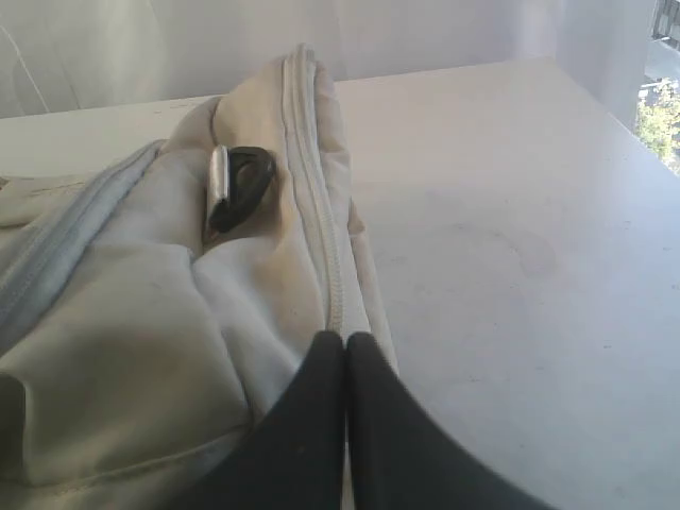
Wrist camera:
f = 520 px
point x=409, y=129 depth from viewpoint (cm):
55.8
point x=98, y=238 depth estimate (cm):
15.9
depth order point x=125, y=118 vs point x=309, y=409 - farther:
point x=125, y=118
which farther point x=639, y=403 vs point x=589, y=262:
point x=589, y=262
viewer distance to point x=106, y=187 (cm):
17.8
